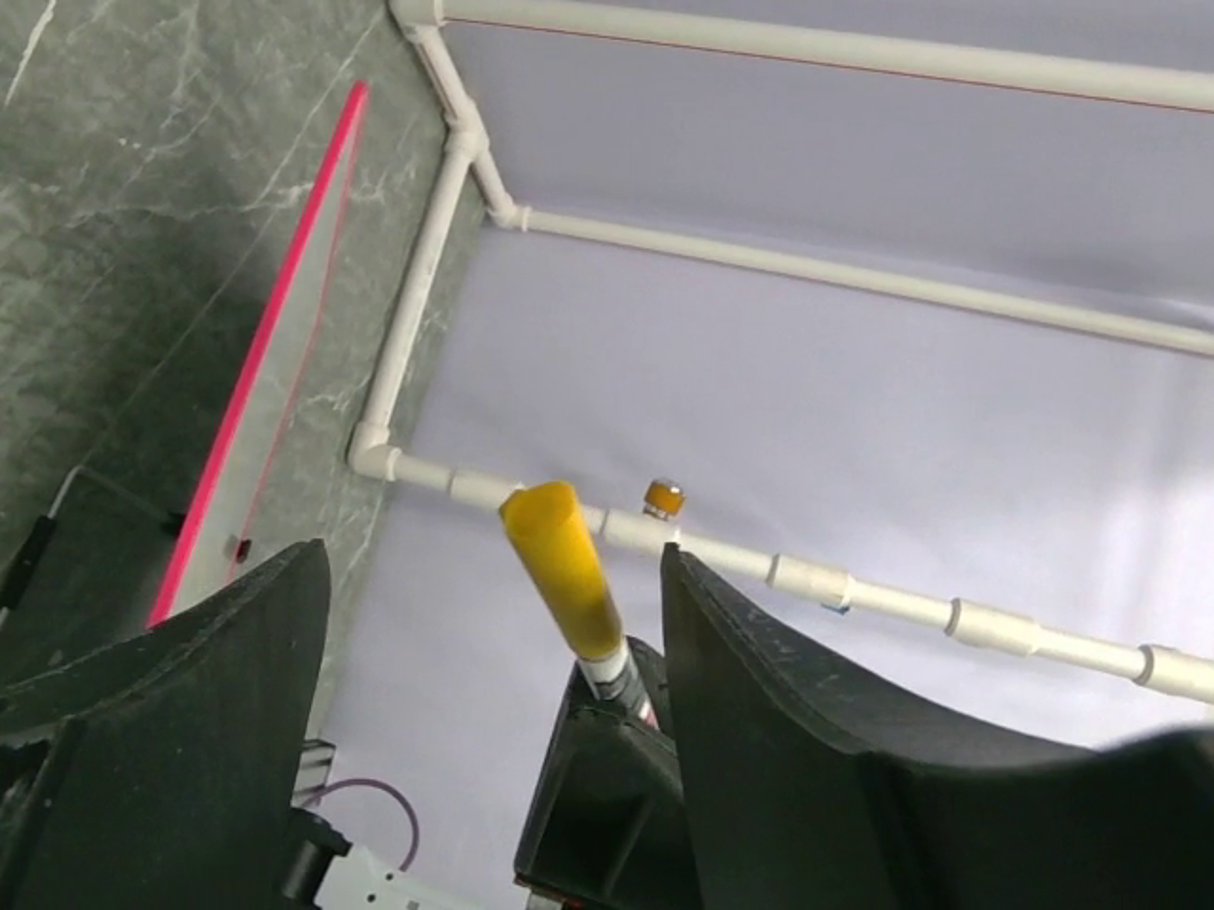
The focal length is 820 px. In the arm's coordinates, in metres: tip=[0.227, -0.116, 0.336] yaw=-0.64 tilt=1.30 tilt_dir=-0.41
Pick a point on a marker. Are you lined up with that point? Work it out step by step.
Marker: pixel (543, 520)
Going straight down, the gripper lands: left of the image
Offset right in the image ≈ -0.009 m (measured parallel to the ground, though from here the point appears right of the landing spot)
Offset up in the image ≈ 0.019 m
Image right, in the arm's axes = (cos(yaw), sin(yaw)) = (cos(-0.64), sin(-0.64)) = (0.802, -0.597)
Image up, in the arm's axes = (-sin(yaw), cos(yaw)) = (0.597, 0.802)
Move = offset right × image right + offset up × image up = -0.009 × (0.802, -0.597) + 0.019 × (0.597, 0.802) = (0.004, 0.021) m
New position = tip + move = (0.227, -0.116) + (0.004, 0.021) = (0.231, -0.095) m
Length of the move = √(0.004² + 0.021²) = 0.021 m
Lined up (within 0.02 m)? 0.021 ≥ 0.02, so no
